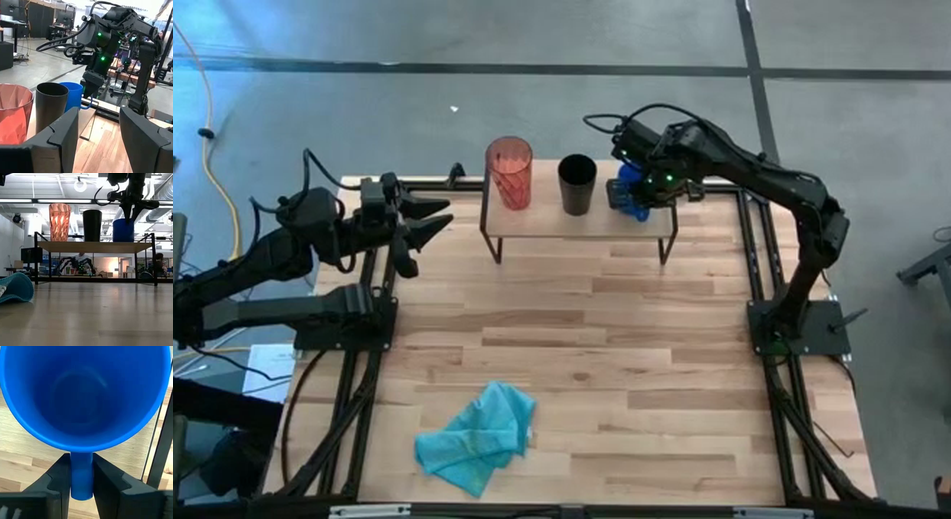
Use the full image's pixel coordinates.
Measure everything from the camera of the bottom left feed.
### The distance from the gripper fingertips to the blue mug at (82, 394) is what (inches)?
2 inches

